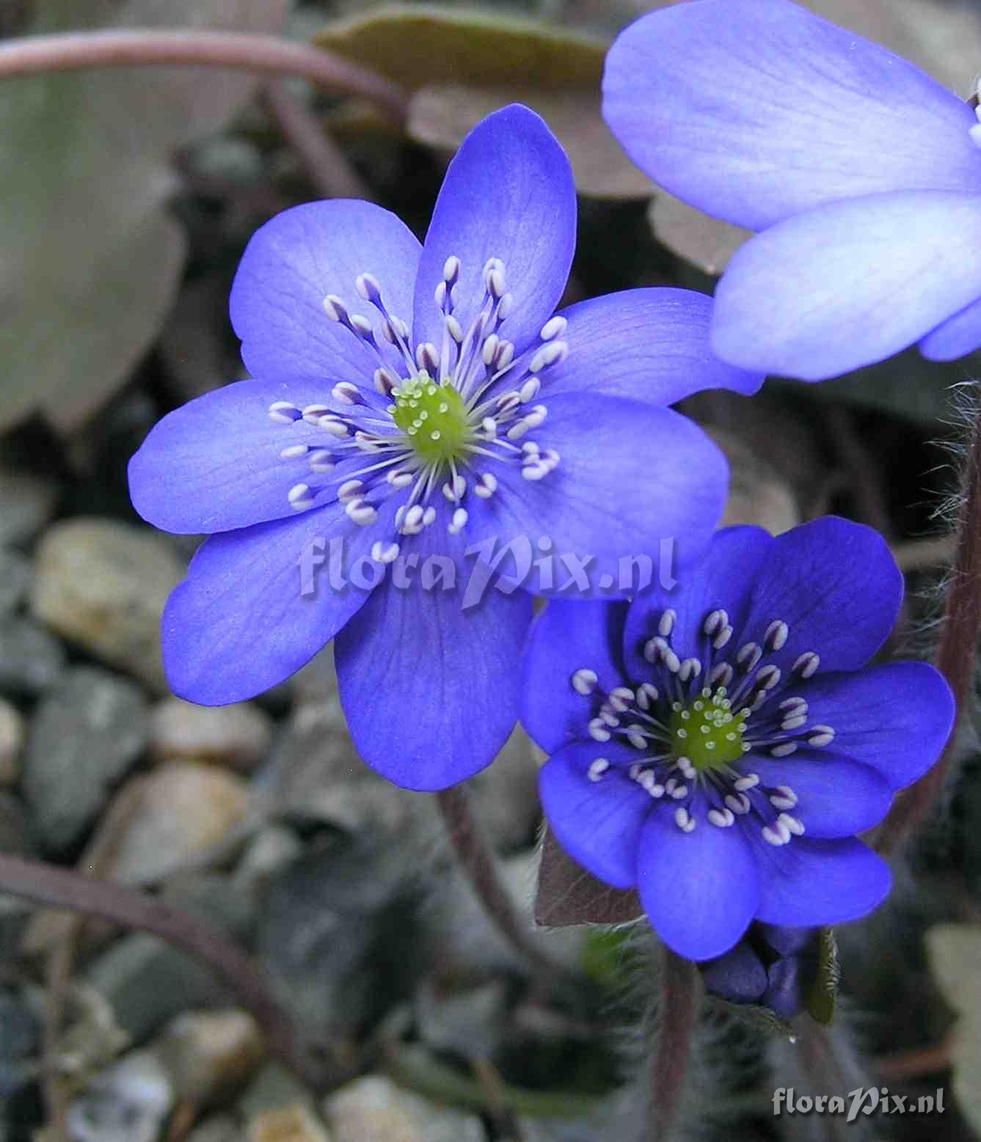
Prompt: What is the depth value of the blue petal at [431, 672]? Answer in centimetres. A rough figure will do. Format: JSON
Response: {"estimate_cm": 9}

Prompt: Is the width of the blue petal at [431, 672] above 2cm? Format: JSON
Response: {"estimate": false}

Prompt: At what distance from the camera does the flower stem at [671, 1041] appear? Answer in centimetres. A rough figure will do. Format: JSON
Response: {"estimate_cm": 9}

